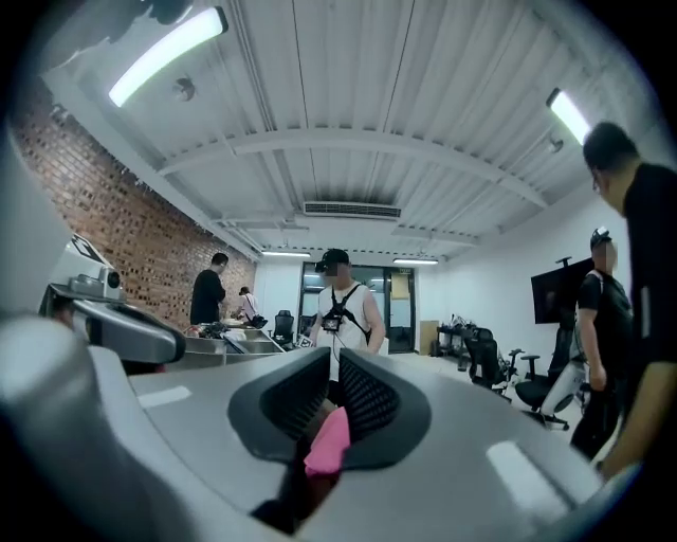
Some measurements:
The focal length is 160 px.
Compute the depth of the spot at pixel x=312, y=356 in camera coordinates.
approx. 9.1 centimetres
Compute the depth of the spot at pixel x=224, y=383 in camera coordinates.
approx. 4.6 centimetres
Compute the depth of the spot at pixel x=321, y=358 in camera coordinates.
approx. 9.4 centimetres
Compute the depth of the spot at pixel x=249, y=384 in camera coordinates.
approx. 5.0 centimetres
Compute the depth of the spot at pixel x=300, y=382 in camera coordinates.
approx. 7.2 centimetres
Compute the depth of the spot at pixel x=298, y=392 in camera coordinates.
approx. 7.0 centimetres
